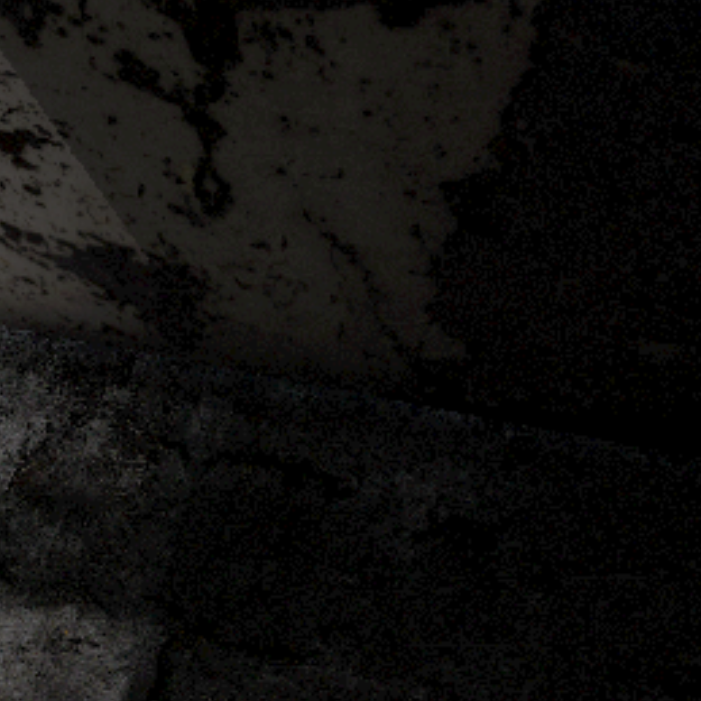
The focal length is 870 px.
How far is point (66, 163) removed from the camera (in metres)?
3.77

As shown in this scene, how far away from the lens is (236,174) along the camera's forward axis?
354 cm

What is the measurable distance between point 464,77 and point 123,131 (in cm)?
138

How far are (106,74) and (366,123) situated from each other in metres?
0.93

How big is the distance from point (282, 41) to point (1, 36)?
1.04 metres

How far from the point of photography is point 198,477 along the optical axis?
18.6ft

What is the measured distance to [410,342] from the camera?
4742mm

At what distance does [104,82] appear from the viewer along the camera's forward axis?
3.16 metres

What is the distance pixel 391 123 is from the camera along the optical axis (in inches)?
119

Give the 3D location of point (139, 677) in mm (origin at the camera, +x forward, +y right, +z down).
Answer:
(5197, -1361, 2097)

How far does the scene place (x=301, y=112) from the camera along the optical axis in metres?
3.08

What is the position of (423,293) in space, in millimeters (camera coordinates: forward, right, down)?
(4157, 307, -240)

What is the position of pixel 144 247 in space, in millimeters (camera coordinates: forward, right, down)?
(4395, -1060, -508)

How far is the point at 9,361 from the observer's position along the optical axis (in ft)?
20.3

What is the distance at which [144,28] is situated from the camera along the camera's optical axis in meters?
2.85

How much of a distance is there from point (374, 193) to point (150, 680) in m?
3.47

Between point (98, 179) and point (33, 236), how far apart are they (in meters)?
0.97
